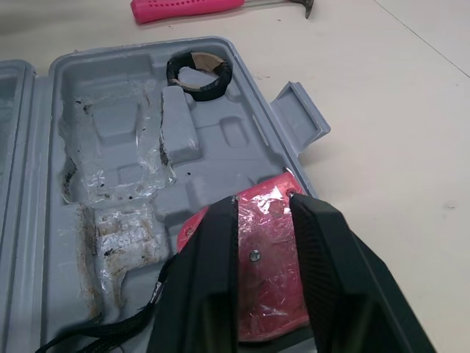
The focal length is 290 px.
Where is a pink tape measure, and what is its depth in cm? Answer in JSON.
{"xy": [257, 287], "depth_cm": 10.4}
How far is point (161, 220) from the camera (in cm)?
14.4
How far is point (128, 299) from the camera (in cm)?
12.3
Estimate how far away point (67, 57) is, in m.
0.187
